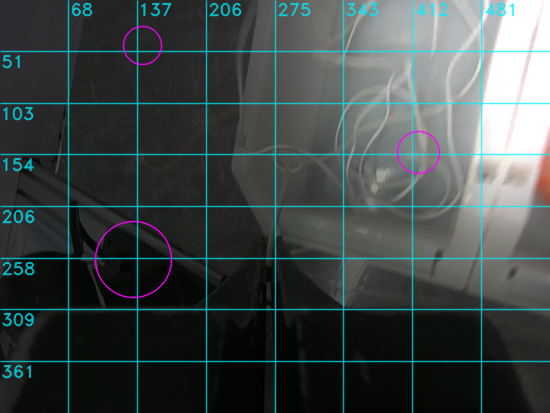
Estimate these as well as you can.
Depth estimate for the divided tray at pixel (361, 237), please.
About 181 millimeters from the camera.
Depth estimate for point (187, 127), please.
Depth: 302 millimeters.
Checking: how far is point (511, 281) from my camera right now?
144 millimeters or so.
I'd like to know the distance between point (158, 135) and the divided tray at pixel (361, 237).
Estimated: 226 millimeters.
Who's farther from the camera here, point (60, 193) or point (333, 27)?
It's point (60, 193).
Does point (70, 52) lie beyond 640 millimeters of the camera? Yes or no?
No.
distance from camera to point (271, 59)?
Point (271, 59) sits about 171 millimeters away.
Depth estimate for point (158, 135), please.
It's roughly 320 millimeters from the lens.
